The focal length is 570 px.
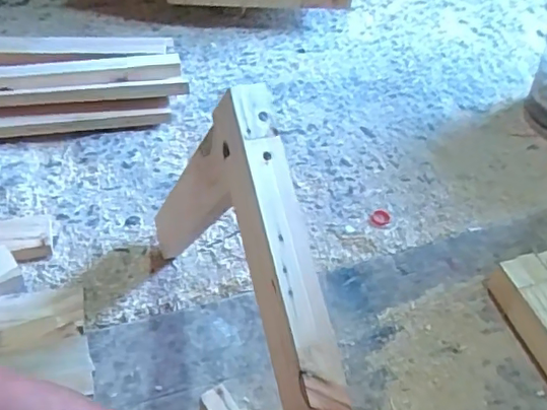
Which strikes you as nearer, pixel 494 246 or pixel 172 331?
pixel 172 331

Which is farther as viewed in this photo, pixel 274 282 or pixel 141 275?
pixel 141 275

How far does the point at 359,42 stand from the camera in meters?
1.466

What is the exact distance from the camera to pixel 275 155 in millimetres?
512

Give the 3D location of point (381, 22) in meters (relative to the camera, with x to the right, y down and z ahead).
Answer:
(0.290, -0.494, 1.564)

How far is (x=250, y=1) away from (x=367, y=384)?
38.84 inches

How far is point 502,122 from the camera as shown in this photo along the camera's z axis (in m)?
1.310

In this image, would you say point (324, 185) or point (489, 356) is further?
point (324, 185)

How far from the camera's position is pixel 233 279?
92.8 centimetres

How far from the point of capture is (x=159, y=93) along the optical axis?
44.86 inches

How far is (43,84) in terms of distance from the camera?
1.129 m

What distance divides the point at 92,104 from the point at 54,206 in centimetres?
24.3

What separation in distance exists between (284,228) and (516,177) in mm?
821

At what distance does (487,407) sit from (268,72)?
85.5cm

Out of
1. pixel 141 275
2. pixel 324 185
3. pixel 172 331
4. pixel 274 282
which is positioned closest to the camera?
pixel 274 282

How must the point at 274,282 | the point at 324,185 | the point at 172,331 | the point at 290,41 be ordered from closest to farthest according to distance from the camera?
the point at 274,282, the point at 172,331, the point at 324,185, the point at 290,41

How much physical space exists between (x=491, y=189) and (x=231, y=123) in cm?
77.2

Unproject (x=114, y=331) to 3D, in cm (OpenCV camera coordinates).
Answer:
(-23.0, 18.2, 82.1)

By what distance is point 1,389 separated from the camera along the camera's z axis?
35.7 cm

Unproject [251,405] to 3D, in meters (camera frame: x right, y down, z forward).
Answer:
(-0.031, 0.268, 0.777)

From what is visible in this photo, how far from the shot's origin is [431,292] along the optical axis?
92.7 centimetres

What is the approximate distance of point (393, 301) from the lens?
35.82 inches

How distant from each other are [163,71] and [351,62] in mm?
485
